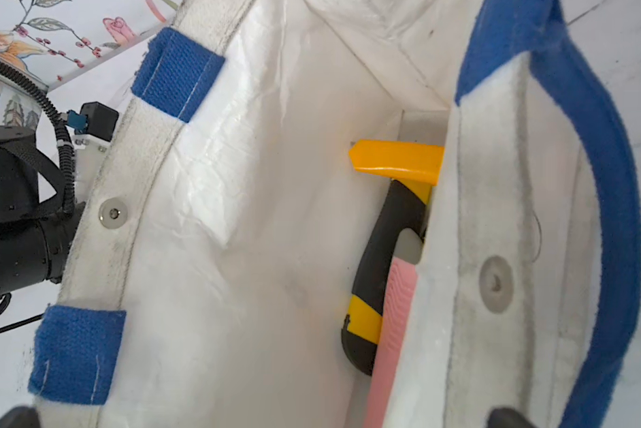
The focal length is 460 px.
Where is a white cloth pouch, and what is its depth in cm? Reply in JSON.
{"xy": [376, 31], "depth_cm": 22.4}
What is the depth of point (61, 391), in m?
0.200
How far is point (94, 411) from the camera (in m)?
0.206
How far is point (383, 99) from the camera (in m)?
0.361
